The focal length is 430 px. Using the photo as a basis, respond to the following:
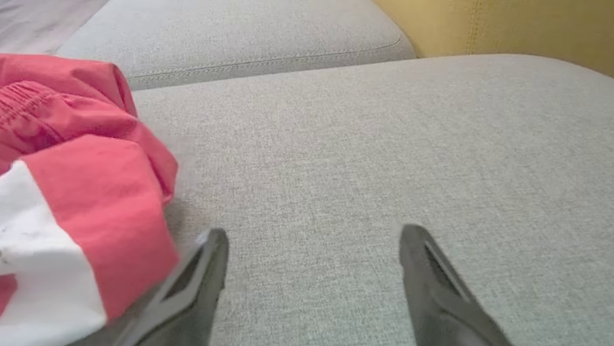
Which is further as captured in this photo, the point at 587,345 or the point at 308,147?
the point at 308,147

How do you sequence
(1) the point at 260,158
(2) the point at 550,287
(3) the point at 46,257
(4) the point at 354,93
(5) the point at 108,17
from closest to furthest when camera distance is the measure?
1. (3) the point at 46,257
2. (2) the point at 550,287
3. (1) the point at 260,158
4. (4) the point at 354,93
5. (5) the point at 108,17

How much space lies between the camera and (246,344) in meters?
0.167

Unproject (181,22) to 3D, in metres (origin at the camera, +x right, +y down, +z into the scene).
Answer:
(-0.190, -0.226, 0.665)

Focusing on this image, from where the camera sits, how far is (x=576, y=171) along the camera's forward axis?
0.254 m

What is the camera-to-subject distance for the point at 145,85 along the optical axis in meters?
0.589

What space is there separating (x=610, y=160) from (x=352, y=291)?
195 mm

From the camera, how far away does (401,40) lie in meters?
0.638

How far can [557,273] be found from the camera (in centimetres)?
18.9

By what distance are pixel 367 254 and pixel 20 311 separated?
0.141m

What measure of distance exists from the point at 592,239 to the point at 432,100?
17.1 centimetres

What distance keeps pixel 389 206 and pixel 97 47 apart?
1.833 ft

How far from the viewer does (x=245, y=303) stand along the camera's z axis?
182 millimetres

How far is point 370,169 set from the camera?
259 mm

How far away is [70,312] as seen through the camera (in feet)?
0.475

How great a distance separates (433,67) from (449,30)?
0.217 m

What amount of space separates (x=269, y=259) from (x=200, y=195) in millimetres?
66

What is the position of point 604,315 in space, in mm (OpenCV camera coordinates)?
(123, 59, 171)

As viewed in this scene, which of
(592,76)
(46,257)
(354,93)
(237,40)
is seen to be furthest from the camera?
(237,40)

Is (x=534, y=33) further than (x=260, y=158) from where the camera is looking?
Yes

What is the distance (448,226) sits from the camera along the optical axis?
0.707 feet

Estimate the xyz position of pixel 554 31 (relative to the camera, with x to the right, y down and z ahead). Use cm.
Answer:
(31.9, -18.1, 56.3)
